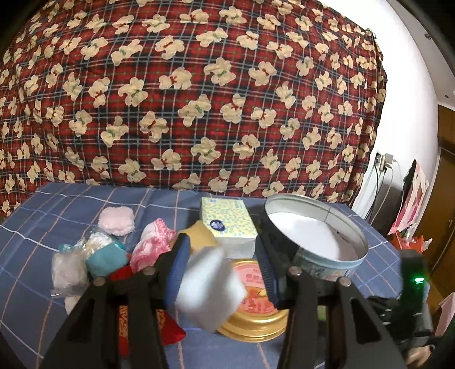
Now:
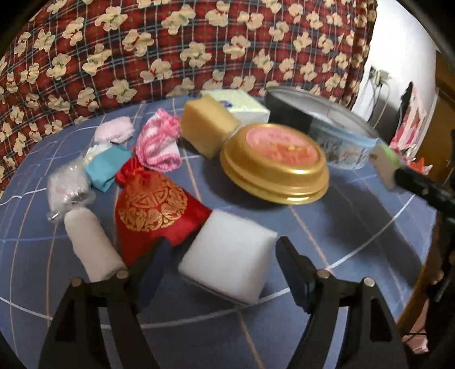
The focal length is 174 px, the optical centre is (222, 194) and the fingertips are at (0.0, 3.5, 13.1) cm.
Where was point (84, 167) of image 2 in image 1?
[86, 259]
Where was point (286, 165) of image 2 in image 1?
[251, 314]
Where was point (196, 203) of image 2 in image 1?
[173, 325]
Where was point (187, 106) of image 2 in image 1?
[180, 235]
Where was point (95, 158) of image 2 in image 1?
[95, 252]
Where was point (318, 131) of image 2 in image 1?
[302, 260]
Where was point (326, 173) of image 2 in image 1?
[286, 319]
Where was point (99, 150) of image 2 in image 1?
[99, 242]
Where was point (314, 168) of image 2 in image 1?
[275, 317]
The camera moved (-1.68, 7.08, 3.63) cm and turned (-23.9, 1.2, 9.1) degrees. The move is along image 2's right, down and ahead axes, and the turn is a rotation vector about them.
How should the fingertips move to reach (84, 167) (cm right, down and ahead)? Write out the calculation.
Same point in image 1: (86, 259)
Lens distortion: too large to triangulate
Estimated depth ≈ 14.8 cm
Right of the camera ≈ -15.4 cm
Down from the camera ≈ -3.0 cm
Offset = (right, down, depth) - fingertips = (-15.4, -3.0, 14.8) - (0.0, 3.5, 13.1) = (-15.4, -6.5, 1.7) cm
If I closed now, would that point be between the fingertips? no
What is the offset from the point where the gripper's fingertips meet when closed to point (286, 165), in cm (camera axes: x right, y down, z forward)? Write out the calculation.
Same point in image 1: (251, 314)
Lens distortion: too large to triangulate
Estimated depth ≈ 13.7 cm
Right of the camera ≈ 5.4 cm
Down from the camera ≈ -2.4 cm
Offset = (right, down, depth) - fingertips = (5.4, -2.4, 13.7) - (0.0, 3.5, 13.1) = (5.4, -5.9, 0.6) cm
If I closed now, would that point be between the fingertips? no
